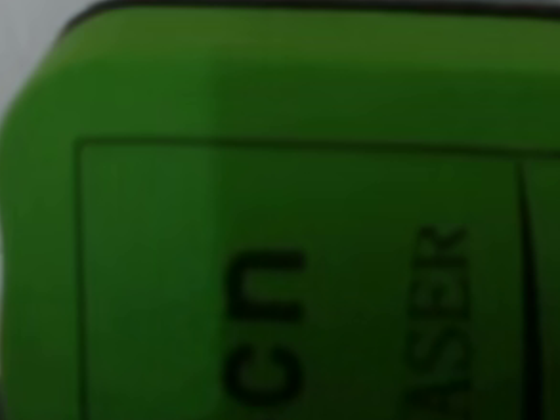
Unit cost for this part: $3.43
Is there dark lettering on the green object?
Yes, there's dark lettering on it.
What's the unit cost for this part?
$3.43
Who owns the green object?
Can't tell from the photo.
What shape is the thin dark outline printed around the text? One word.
Rectangle
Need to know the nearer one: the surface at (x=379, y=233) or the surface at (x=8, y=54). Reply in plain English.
Between the surface at (x=379, y=233) and the surface at (x=8, y=54), the one closer to the camera is the surface at (x=379, y=233).
